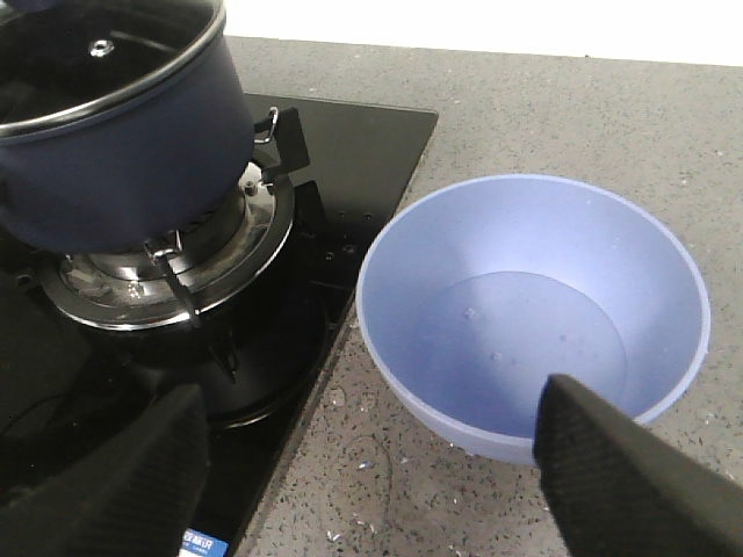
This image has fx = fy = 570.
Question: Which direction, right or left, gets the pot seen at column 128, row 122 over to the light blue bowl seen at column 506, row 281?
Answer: right

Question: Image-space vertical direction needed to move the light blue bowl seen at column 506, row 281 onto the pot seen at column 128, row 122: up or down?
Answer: up

